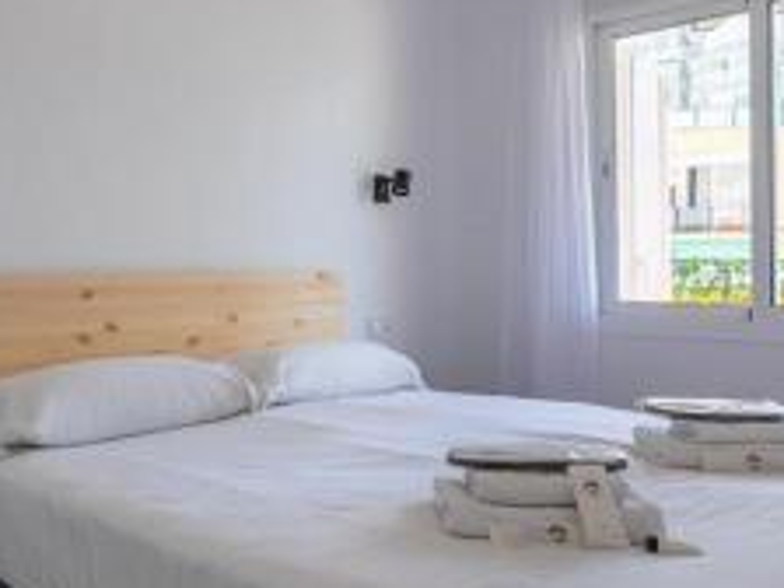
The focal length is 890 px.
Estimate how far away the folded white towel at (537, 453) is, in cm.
162.0
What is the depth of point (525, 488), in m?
1.548
